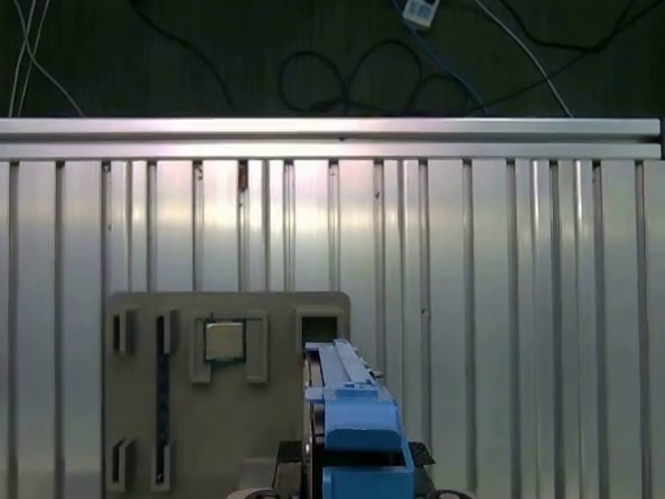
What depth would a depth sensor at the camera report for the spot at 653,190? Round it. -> 48 centimeters
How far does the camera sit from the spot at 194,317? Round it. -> 43 centimeters
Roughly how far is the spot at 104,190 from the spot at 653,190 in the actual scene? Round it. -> 49 centimeters
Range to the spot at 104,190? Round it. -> 45 centimeters
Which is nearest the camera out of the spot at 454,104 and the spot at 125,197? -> the spot at 125,197
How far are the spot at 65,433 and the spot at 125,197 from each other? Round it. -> 21 centimeters
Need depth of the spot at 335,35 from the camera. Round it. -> 131 centimeters
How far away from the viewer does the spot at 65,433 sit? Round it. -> 43 centimeters
